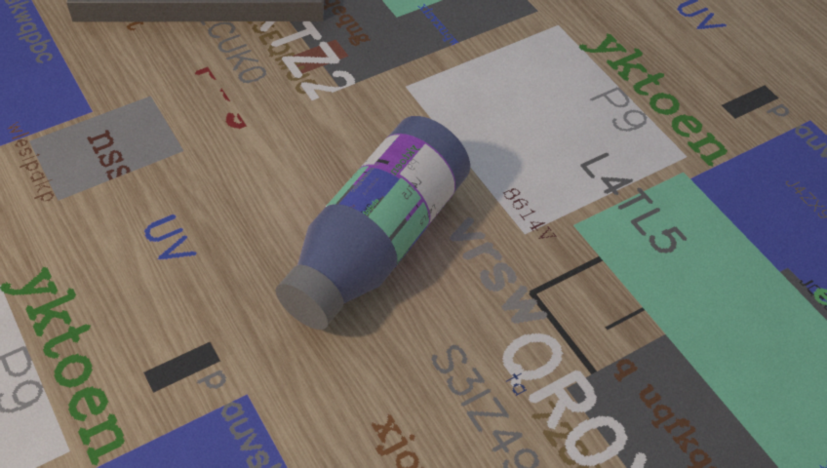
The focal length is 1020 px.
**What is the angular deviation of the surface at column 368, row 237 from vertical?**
59 deg

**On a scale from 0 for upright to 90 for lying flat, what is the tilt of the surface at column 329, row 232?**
63 deg

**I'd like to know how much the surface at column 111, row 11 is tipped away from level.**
90 deg

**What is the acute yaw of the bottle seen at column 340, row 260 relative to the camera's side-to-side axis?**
58 deg

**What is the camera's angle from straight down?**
37 deg

